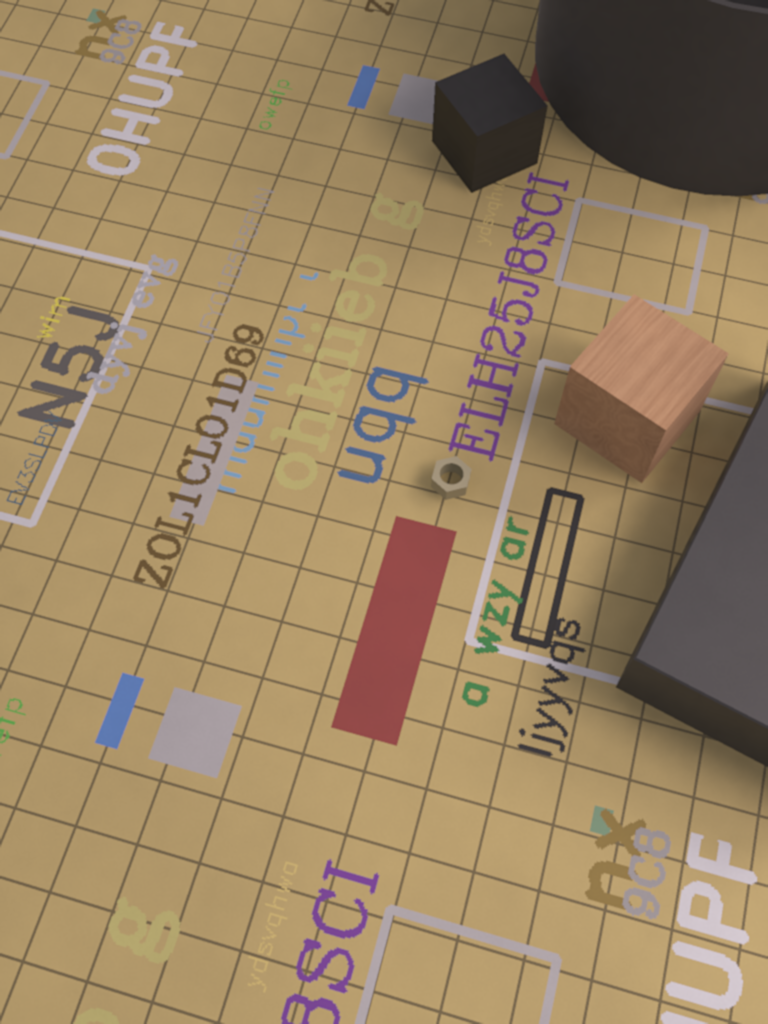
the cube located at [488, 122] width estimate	62 mm
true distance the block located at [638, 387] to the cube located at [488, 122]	165 mm
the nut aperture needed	16 mm
